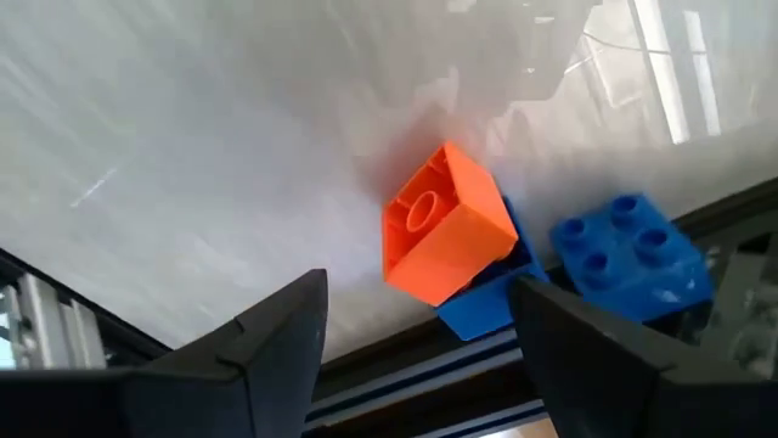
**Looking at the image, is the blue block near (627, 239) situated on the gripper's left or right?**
Right

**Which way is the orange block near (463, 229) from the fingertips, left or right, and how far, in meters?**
Right 0.006 metres

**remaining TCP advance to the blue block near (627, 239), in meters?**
0.011 metres

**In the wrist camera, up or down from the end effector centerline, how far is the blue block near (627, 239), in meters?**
Up 0.010 metres

